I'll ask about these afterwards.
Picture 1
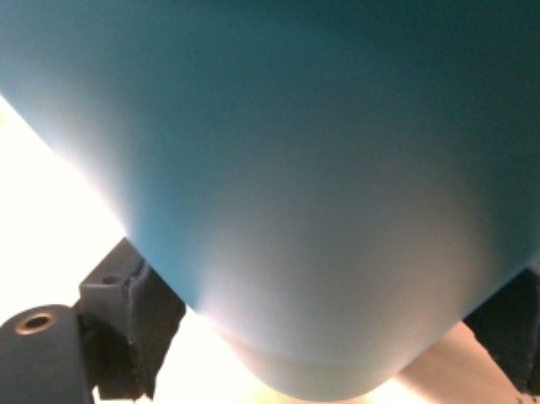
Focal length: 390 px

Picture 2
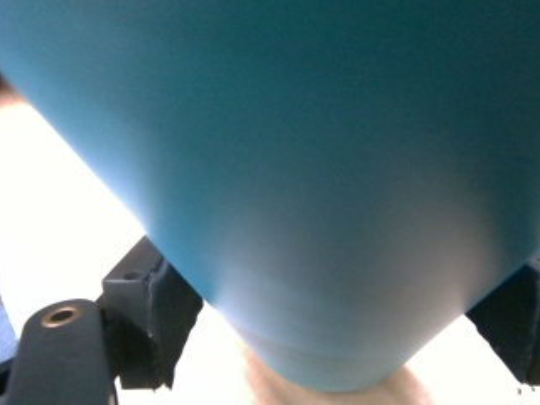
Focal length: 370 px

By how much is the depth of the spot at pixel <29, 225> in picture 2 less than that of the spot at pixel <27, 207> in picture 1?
53 mm
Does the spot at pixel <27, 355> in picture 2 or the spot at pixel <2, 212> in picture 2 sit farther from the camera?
the spot at pixel <2, 212> in picture 2
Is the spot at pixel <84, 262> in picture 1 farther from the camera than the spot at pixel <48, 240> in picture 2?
yes
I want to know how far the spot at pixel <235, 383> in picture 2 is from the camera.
124 mm
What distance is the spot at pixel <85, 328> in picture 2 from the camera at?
62 mm
